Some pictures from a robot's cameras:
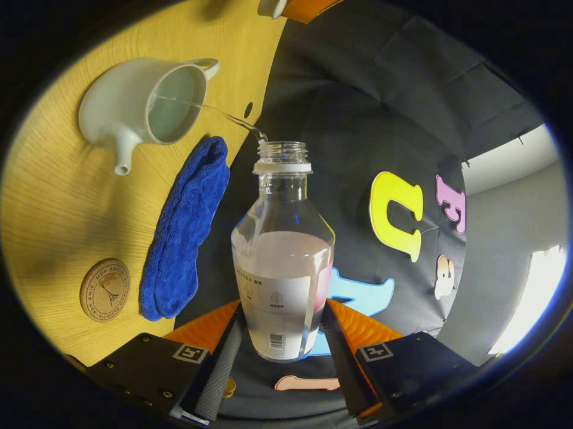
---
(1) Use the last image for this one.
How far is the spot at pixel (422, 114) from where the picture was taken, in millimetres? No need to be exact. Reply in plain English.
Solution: Depth: 434 mm.
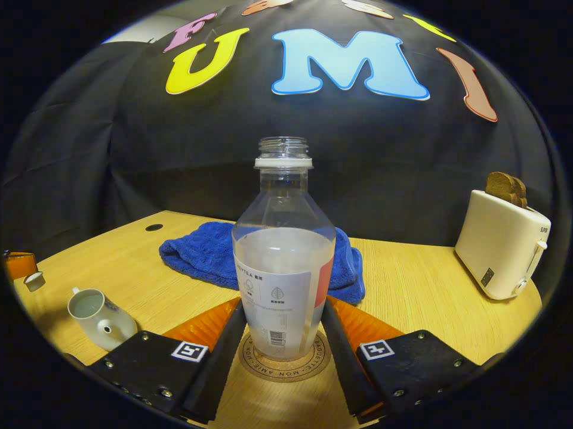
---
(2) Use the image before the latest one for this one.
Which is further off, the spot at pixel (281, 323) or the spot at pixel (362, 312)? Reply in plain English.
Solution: My answer is the spot at pixel (362, 312).
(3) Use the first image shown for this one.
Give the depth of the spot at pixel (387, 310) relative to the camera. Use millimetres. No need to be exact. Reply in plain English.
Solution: The camera is 557 mm from the spot at pixel (387, 310).
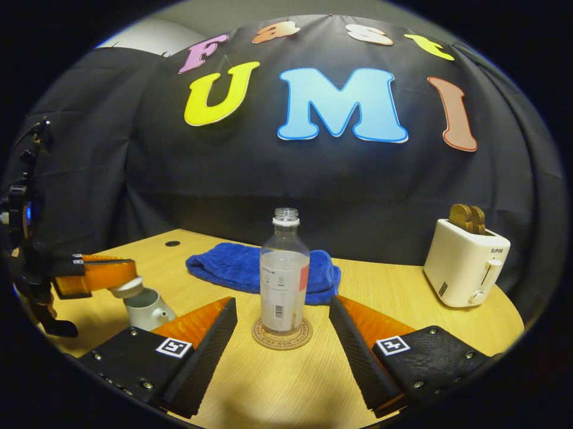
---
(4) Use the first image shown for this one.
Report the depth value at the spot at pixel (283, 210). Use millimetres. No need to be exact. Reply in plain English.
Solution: Around 94 mm.
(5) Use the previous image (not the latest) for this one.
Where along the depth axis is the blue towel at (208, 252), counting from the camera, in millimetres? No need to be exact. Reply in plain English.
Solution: The blue towel at (208, 252) sits about 318 mm away.
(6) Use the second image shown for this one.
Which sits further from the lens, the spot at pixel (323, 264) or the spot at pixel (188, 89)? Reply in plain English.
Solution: The spot at pixel (188, 89) sits farther back.
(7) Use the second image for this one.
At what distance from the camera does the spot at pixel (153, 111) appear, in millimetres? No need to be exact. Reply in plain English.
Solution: Roughly 522 mm.
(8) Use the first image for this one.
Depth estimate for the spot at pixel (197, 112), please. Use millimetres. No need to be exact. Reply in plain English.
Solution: About 129 mm from the camera.
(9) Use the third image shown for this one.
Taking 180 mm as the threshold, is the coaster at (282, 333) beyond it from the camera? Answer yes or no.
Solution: yes
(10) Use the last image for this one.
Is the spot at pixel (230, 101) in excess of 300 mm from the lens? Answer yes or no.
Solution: yes
